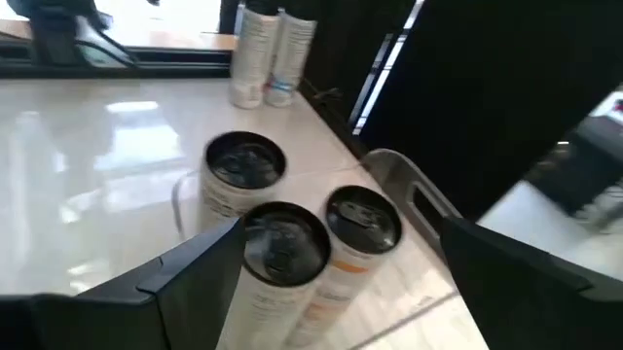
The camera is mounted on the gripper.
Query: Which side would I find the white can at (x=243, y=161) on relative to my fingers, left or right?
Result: left
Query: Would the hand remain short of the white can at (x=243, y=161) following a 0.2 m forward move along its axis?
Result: no
